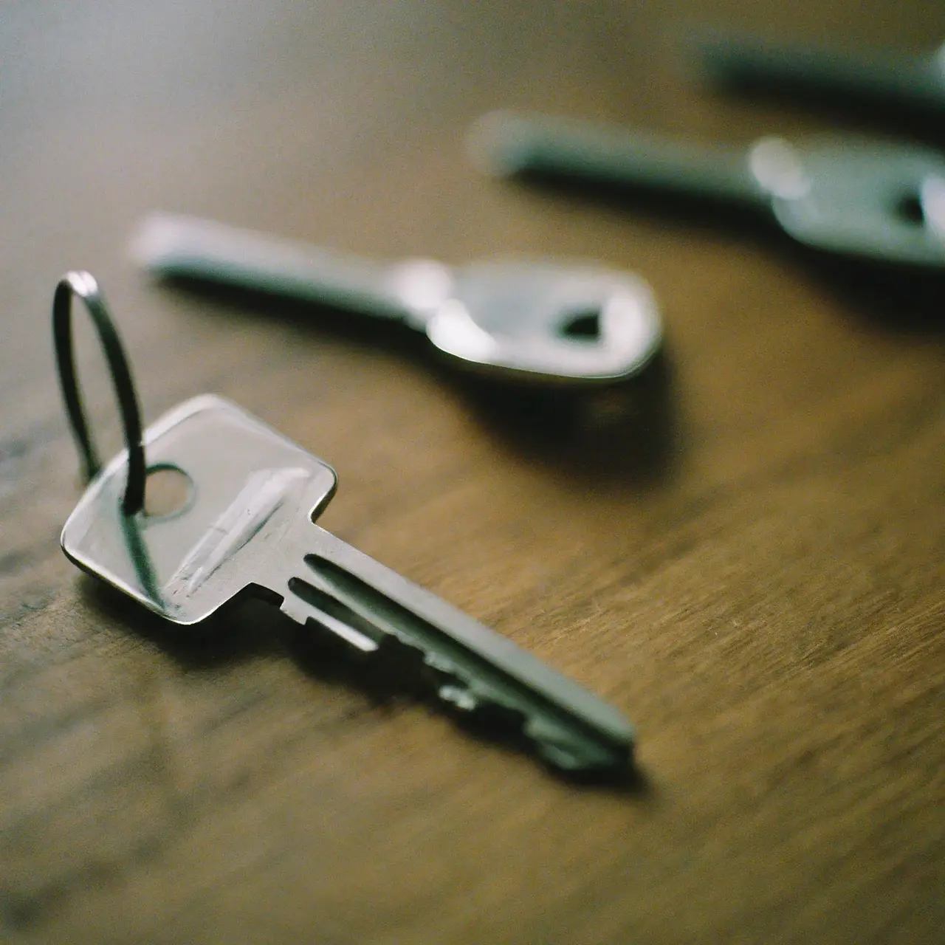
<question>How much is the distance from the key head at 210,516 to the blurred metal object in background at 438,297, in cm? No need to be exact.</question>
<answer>About 4 cm apart.</answer>
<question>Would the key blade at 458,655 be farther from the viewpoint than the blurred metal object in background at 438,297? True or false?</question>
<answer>false</answer>
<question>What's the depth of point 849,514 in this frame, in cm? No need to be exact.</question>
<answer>Estimated at 13 cm.</answer>
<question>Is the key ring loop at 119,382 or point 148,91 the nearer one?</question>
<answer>Looks like the key ring loop at 119,382.</answer>
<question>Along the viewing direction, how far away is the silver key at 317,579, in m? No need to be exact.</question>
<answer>About 0.12 m from the camera.</answer>
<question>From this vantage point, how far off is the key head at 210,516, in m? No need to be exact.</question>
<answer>0.12 m or so.</answer>
